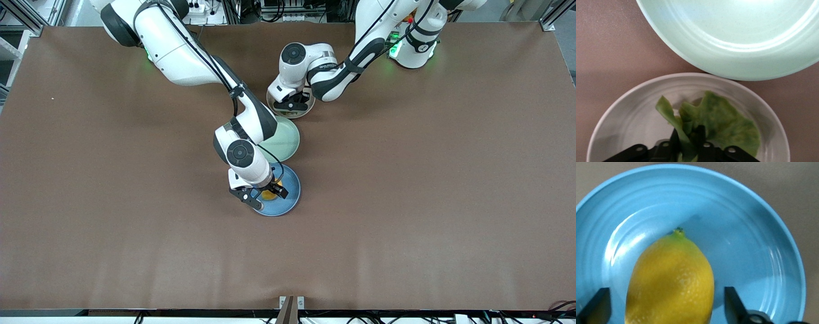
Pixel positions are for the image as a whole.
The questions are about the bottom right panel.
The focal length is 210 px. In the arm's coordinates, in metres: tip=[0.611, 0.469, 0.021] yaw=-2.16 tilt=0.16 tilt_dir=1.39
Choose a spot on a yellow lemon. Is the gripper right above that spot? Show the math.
Yellow lemon: at (669, 289)
Where the gripper would land: (667, 290)
Gap right in the image: about 0.009 m
Gap up in the image: about 0.021 m
Image right, in the arm's axes = (cos(yaw), sin(yaw)) = (cos(-2.16), sin(-2.16)) = (-0.556, -0.831)
Image up, in the arm's axes = (-sin(yaw), cos(yaw)) = (0.831, -0.556)
Move = gap right * image right + gap up * image up = 0.009 * (-0.556, -0.831) + 0.021 * (0.831, -0.556) = (0.012, -0.019) m
Goal = tip + move = (0.611, 0.469) + (0.012, -0.019) = (0.623, 0.450) m
Distance to move = sqrt(0.012^2 + (-0.019)^2) = 0.022 m
Lined up (within 0.02 m)? 0.022 >= 0.02, so no
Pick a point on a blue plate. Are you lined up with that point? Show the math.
Blue plate: at (743, 226)
Where the gripper would land: (667, 290)
Gap right in the image: about 0.057 m
Gap up in the image: about 0.053 m
Image right, in the arm's axes = (cos(yaw), sin(yaw)) = (cos(-2.16), sin(-2.16)) = (-0.556, -0.831)
Image up, in the arm's axes = (-sin(yaw), cos(yaw)) = (0.831, -0.556)
Move = gap right * image right + gap up * image up = 0.057 * (-0.556, -0.831) + 0.053 * (0.831, -0.556) = (0.012, -0.077) m
Goal = tip + move = (0.611, 0.469) + (0.012, -0.077) = (0.623, 0.392) m
Distance to move = sqrt(0.012^2 + (-0.077)^2) = 0.078 m
Lined up (within 0.02 m)? 0.078 >= 0.02, so no
